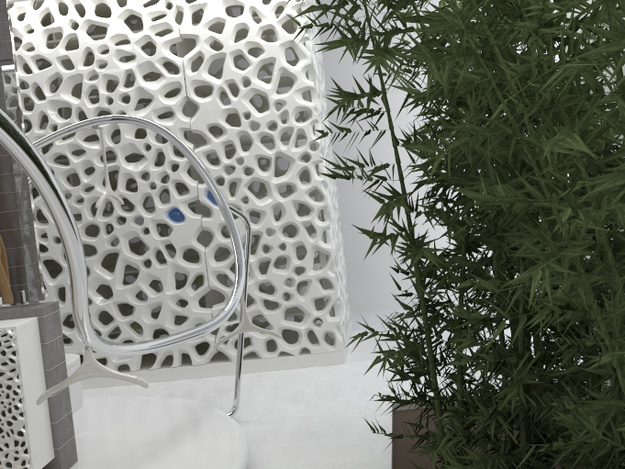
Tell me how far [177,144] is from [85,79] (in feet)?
4.77

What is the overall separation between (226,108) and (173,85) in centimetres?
46

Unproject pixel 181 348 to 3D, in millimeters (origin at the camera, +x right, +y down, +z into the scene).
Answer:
(-1033, 896, 6570)

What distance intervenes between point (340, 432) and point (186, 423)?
89cm

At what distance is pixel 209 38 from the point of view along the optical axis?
6342mm

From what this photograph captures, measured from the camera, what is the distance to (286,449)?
4635 mm

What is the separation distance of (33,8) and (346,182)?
3.51 metres

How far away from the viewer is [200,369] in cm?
657

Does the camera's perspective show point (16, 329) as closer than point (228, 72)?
Yes

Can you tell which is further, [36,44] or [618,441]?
[36,44]

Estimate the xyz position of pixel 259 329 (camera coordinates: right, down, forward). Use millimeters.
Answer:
(-325, 585, 5077)

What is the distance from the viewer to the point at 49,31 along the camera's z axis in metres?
6.49

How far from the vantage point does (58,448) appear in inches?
166

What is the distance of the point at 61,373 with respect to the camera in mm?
4317

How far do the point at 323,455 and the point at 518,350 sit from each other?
1730 mm

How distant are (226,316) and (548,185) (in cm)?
264

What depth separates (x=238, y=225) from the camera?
6.44m

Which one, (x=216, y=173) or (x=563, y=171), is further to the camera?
(x=216, y=173)

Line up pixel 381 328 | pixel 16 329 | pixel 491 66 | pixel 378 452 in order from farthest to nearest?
pixel 381 328 → pixel 378 452 → pixel 16 329 → pixel 491 66

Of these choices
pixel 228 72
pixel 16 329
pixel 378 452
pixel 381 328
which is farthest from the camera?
pixel 381 328

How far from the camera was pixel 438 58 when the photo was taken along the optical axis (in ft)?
4.75

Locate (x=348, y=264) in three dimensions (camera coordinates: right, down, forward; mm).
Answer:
(383, 320, 8666)

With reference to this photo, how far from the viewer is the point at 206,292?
656cm
